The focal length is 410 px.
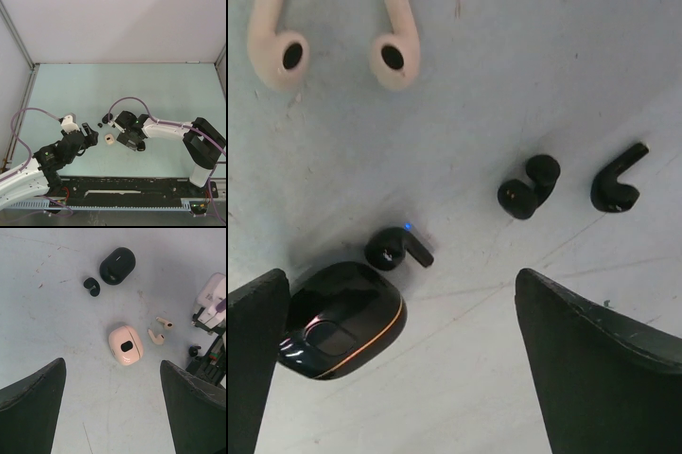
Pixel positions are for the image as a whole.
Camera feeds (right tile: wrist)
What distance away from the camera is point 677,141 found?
189 mm

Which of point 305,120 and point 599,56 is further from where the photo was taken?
point 599,56

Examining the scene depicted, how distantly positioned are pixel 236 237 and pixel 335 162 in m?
0.045

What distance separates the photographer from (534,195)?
159mm

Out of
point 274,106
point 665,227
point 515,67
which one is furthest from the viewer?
point 665,227

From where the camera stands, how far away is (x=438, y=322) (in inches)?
7.86

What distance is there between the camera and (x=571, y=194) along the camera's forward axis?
18.3 cm

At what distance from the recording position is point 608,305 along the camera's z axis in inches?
9.72

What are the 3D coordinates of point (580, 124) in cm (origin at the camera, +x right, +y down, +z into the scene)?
(4.7, -3.9, 16.3)

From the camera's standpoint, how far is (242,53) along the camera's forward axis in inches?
4.10

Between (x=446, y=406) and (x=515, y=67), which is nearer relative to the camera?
(x=515, y=67)

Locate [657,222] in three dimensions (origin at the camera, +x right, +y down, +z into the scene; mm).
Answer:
(100, -2, 217)

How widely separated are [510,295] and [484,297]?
0.048 feet

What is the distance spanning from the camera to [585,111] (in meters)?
0.160

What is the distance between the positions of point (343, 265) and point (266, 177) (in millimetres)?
45

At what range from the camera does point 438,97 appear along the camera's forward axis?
0.134 m

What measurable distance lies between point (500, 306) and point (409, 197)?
0.287 ft
